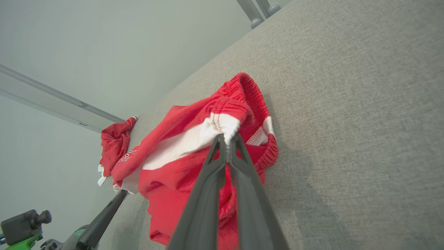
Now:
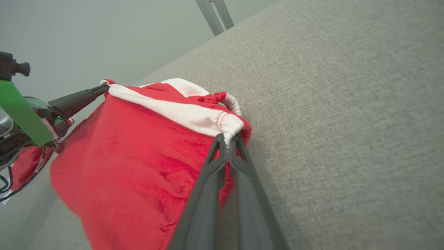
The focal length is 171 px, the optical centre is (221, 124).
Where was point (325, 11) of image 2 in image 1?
[367, 12]
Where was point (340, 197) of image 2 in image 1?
[358, 213]
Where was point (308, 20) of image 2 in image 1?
[347, 24]
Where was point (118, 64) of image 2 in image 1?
[162, 61]
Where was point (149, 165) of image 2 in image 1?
hidden
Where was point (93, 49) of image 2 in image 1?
[139, 50]
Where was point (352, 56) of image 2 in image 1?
[389, 78]
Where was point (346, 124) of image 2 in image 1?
[372, 152]
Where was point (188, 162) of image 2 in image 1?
hidden
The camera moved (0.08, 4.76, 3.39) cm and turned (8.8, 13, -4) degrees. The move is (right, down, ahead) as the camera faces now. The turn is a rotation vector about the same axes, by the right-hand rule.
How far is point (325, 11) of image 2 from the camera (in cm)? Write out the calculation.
In image 1: (367, 12)
Lens distortion: too large to triangulate
Depth by eye: about 18.8 cm
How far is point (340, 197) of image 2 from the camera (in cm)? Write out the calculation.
In image 1: (358, 213)
Lens distortion: too large to triangulate
Depth by eye: about 8.7 cm
